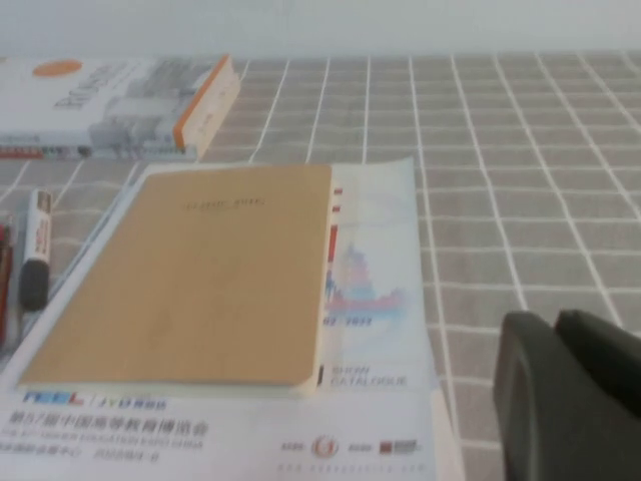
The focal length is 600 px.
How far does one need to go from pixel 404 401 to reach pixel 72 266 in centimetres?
24.5

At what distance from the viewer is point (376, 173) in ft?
1.47

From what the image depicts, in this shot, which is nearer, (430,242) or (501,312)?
(501,312)

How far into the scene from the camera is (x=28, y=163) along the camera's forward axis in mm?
530

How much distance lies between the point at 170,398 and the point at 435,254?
0.19 meters

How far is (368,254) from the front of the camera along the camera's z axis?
0.37 metres

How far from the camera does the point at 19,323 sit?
0.35m

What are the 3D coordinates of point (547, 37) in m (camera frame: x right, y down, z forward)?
(0.270, -0.242, 0.703)

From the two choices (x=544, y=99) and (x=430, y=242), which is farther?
(x=544, y=99)

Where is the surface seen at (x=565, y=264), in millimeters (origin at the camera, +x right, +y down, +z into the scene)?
(158, 10, 381)

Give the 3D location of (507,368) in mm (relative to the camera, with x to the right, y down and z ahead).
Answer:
(36, 23, 114)

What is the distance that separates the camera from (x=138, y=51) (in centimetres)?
73.1

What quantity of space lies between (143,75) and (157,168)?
18.6 centimetres

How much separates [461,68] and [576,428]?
65.5 cm

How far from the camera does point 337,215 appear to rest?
16.11 inches

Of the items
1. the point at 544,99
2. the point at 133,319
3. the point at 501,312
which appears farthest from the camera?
the point at 544,99

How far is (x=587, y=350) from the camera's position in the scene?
97mm

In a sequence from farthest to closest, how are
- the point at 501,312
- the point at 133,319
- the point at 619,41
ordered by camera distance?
the point at 619,41, the point at 501,312, the point at 133,319

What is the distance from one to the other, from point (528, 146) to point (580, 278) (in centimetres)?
18.0

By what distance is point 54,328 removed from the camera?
0.32 m

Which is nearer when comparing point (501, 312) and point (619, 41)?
point (501, 312)

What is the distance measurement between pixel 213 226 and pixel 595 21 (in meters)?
0.55

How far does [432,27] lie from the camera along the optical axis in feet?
2.31
